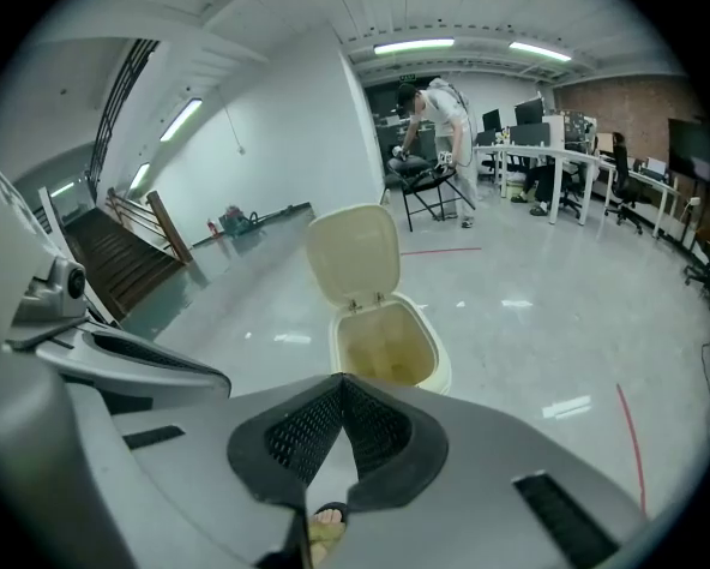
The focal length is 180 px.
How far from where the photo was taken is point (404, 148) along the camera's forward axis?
1592mm

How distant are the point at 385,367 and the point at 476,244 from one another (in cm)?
121.6

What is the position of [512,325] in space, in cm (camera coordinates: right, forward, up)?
(70.5, 65.7, -17.9)

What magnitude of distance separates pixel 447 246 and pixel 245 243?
2.061 m

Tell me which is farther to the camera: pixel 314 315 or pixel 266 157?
pixel 266 157

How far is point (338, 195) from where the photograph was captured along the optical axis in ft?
8.216

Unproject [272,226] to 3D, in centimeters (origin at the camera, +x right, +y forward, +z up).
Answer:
(-106.6, 217.7, 76.7)

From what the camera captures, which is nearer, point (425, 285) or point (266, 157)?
point (425, 285)

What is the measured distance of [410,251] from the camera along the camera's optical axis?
137.3 centimetres

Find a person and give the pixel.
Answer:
[438, 108]

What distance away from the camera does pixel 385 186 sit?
395.6 cm

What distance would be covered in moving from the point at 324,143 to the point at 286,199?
41.42 inches

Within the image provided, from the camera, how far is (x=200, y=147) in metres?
2.167

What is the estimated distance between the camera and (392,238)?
360mm

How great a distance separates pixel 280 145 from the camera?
2158mm

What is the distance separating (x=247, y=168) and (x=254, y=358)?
302.8 centimetres

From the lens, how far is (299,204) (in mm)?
2673
